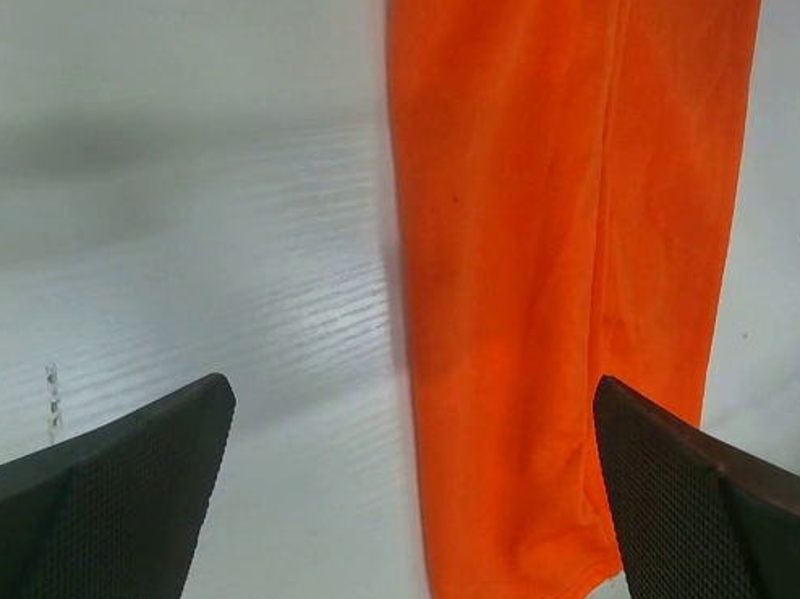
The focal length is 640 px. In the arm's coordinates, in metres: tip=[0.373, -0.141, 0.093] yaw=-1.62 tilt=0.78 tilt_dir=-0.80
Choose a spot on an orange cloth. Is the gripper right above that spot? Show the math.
Orange cloth: pixel (572, 54)
Going straight down, the gripper lands at: (280, 296)
Offset right in the image: about 0.111 m
Offset up in the image: about 0.079 m
Image right, in the arm's axes = (cos(yaw), sin(yaw)) = (cos(-1.62), sin(-1.62)) = (-0.049, -0.999)
Image up, in the arm's axes = (-sin(yaw), cos(yaw)) = (0.999, -0.049)
Move = offset right * image right + offset up * image up = 0.111 * (-0.049, -0.999) + 0.079 * (0.999, -0.049) = (0.073, -0.115) m
Target = tip + move = (0.373, -0.141) + (0.073, -0.115) = (0.446, -0.256) m
Distance to move = sqrt(0.073^2 + (-0.115)^2) = 0.136 m
Lined up (within 0.02 m)? 0.136 >= 0.02, so no
